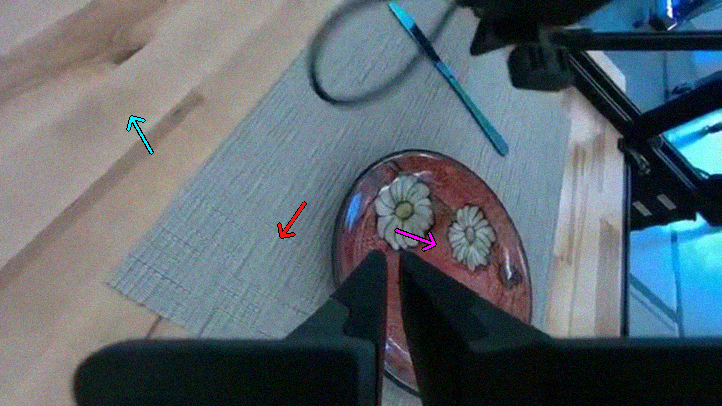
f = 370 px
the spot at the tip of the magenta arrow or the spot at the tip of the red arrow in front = spot at the tip of the red arrow
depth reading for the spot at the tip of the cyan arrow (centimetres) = 25.3
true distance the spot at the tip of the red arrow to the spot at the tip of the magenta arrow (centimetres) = 14.6
